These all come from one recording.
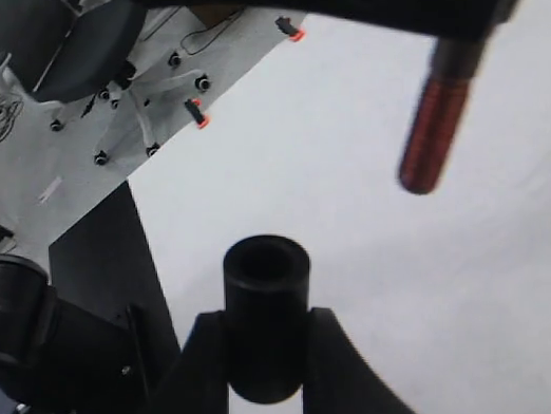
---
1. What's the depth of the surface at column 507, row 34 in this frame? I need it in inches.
18.7 inches
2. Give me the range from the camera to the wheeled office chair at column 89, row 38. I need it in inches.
87.1 inches
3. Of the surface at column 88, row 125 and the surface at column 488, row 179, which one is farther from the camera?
The surface at column 88, row 125
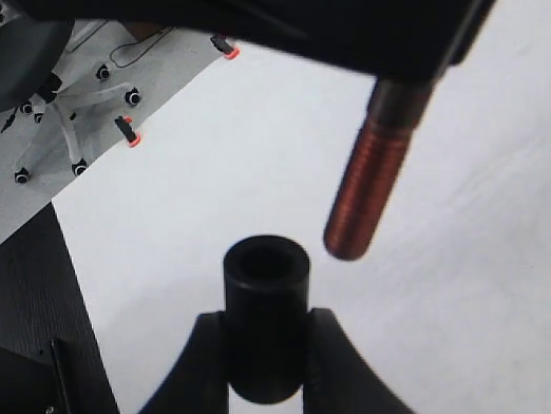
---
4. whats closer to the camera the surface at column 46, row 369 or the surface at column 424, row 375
The surface at column 424, row 375
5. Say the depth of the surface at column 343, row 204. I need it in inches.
3.7 inches
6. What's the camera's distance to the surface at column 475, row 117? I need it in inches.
17.2 inches
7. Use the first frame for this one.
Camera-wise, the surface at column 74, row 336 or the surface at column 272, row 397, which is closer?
The surface at column 272, row 397
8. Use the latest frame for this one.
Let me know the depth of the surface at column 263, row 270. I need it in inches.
4.4 inches
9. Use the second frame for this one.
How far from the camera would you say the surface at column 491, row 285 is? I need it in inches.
14.2 inches
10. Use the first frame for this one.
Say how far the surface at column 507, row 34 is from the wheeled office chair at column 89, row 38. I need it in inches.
82.3 inches
